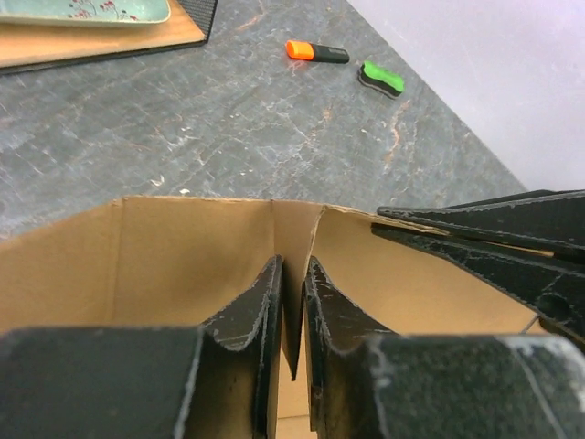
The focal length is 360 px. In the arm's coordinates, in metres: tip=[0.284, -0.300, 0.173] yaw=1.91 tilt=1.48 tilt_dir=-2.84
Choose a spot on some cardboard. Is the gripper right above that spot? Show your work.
Cardboard: at (134, 260)
Spot straight below the gripper: (213, 353)
Error right in the picture ≈ -0.062 m
Error up in the picture ≈ 0.005 m
Picture right, in the arm's axes = (cos(yaw), sin(yaw)) = (cos(1.91), sin(1.91)) = (-0.333, 0.943)
Picture up, in the arm's axes = (-sin(yaw), cos(yaw)) = (-0.943, -0.333)
Move = error right · picture right + error up · picture up = -0.062 · (-0.333, 0.943) + 0.005 · (-0.943, -0.333) = (0.016, -0.060) m
Goal = tip + move = (0.284, -0.300) + (0.016, -0.060) = (0.300, -0.360) m
Distance to move = √(0.016² + (-0.060)²) = 0.062 m
Lined up (within 0.02 m)? 0.062 ≥ 0.02, so no
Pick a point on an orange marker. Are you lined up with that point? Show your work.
Orange marker: at (297, 49)
Spot straight below the gripper: (213, 353)
Error right in the picture ≈ 0.055 m
Error up in the picture ≈ 0.397 m
Picture right, in the arm's axes = (cos(yaw), sin(yaw)) = (cos(1.91), sin(1.91)) = (-0.333, 0.943)
Picture up, in the arm's axes = (-sin(yaw), cos(yaw)) = (-0.943, -0.333)
Move = error right · picture right + error up · picture up = 0.055 · (-0.333, 0.943) + 0.397 · (-0.943, -0.333) = (-0.393, -0.080) m
Goal = tip + move = (0.284, -0.300) + (-0.393, -0.080) = (-0.109, -0.380) m
Distance to move = √((-0.393)² + (-0.080)²) = 0.401 m
Lined up (within 0.02 m)? 0.401 ≥ 0.02, so no
